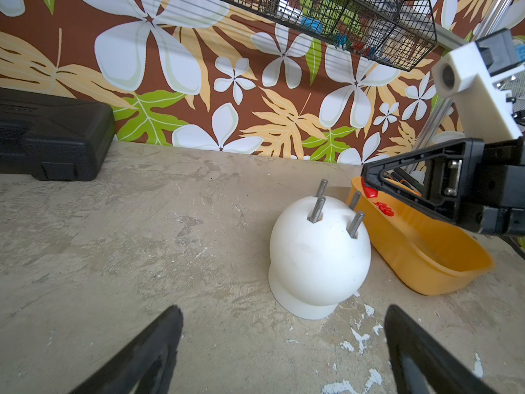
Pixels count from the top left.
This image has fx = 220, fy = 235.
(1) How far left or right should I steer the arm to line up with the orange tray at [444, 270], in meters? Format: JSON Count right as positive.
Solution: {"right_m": 0.213}
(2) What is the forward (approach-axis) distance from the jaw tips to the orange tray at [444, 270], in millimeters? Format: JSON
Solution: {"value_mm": 158}
